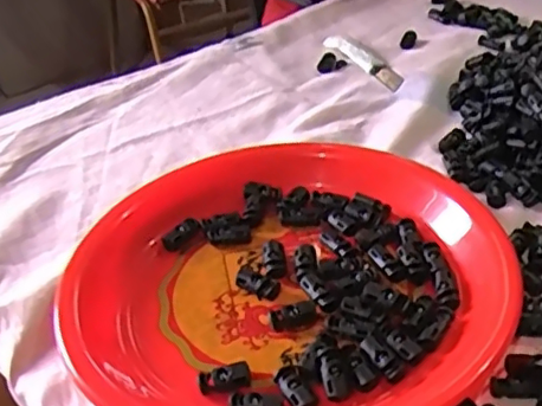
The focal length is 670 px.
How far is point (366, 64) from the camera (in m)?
0.636
